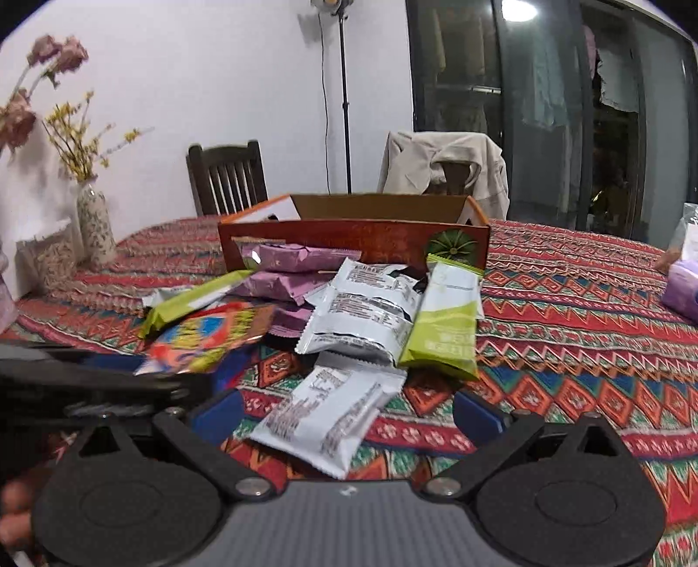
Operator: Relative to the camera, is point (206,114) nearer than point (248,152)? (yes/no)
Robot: Yes.
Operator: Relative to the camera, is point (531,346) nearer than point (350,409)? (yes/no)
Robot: No.
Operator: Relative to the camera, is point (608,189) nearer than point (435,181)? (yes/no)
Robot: No.
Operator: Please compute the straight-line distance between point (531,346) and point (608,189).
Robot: 3492 millimetres.
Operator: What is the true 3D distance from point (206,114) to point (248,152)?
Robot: 261 millimetres.
